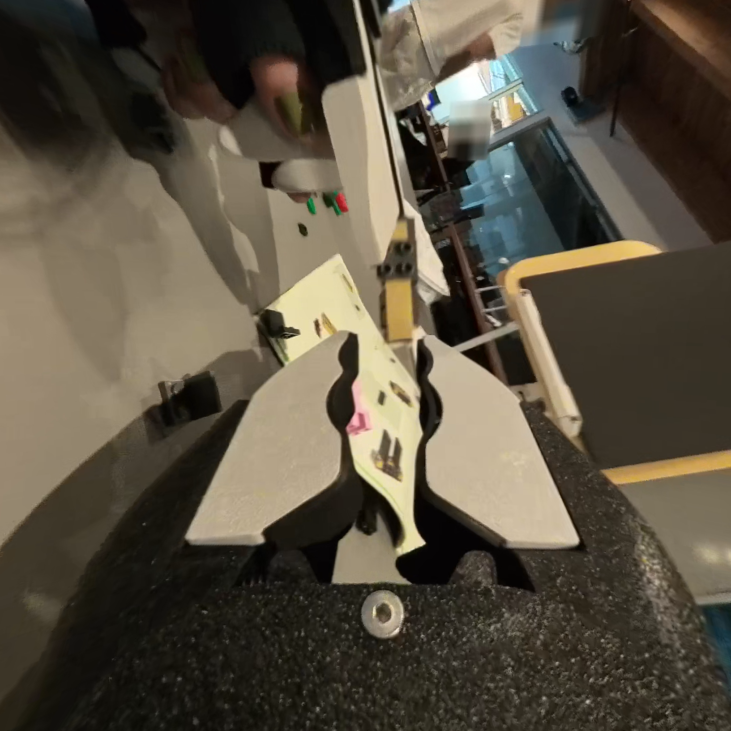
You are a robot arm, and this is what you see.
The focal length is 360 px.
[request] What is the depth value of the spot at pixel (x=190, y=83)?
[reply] Approximately 0.146 meters.
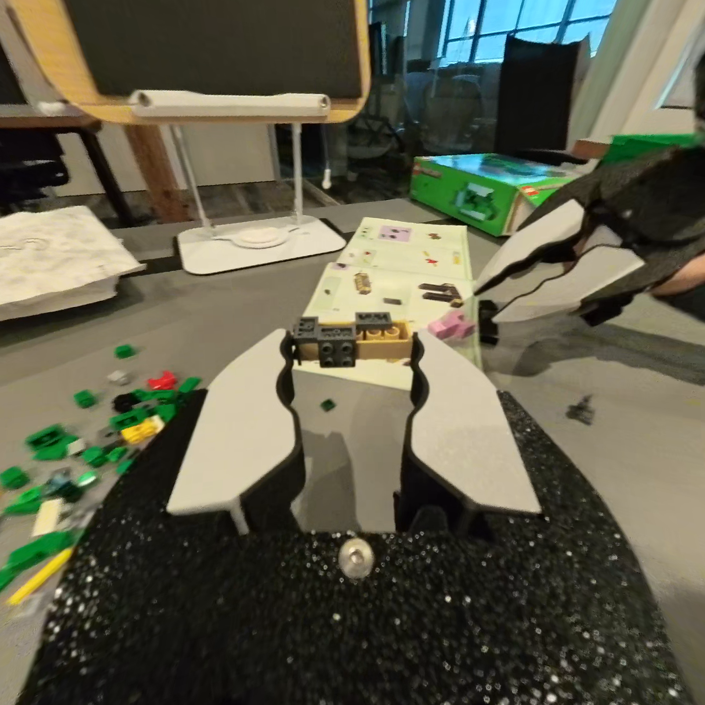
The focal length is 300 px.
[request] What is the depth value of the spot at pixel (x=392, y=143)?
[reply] Approximately 3.401 meters.
